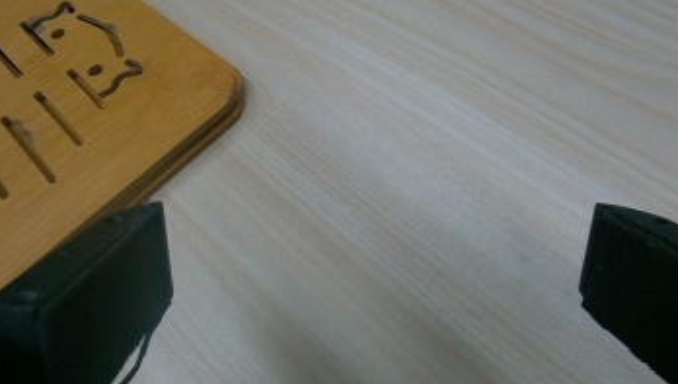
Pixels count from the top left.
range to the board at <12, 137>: 16 cm
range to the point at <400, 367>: 13 cm
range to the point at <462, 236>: 14 cm
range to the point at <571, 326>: 13 cm
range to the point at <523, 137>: 16 cm
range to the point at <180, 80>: 16 cm
